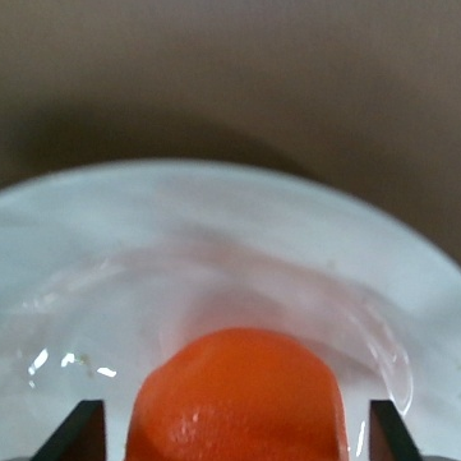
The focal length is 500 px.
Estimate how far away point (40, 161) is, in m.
0.15
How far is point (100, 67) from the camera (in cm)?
14.0
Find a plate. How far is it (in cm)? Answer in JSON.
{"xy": [10, 287], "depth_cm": 15.5}
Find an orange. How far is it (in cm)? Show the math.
Position in the image: (236, 428)
Opposite edges: (129, 428), (345, 428)
Size in pixels = 345 − 129 = 216 px
Physical size ≈ 6.3 cm
Depth = focal length × physical size ÷ size in pixels = 500 × 6.3 ÷ 216 = 14.6 cm
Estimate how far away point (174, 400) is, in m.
0.14
